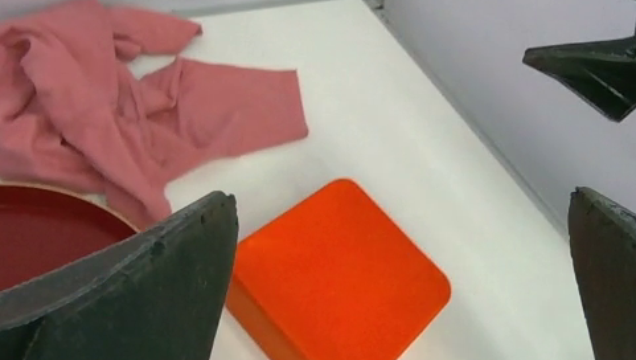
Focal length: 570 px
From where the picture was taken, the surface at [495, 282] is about 72.9 centimetres away.
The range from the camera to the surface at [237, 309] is 58.5 centimetres.
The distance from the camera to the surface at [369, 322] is 57.4 centimetres.
